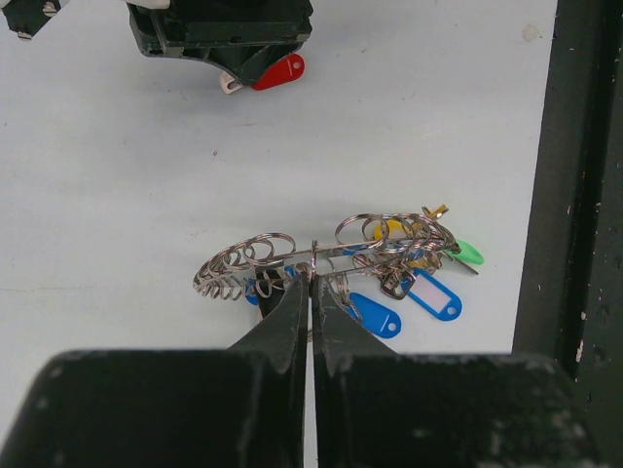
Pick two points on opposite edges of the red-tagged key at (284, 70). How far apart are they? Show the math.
Actual size: about 4.6 cm
Edge pixels: (252, 87), (304, 61)
Size in pixels = sqrt((304 - 252)^2 + (87 - 61)^2) = 58 px
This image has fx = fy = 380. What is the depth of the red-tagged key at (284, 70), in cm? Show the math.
Depth = focal length * actual size / size in pixels = 380 * 4.6 / 58 = 30.1 cm
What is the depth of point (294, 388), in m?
0.046
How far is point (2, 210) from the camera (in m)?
0.358
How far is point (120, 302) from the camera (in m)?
0.331
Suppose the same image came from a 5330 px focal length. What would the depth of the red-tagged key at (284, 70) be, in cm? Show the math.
Depth = focal length * actual size / size in pixels = 5330 * 4.6 / 58 = 422.7 cm
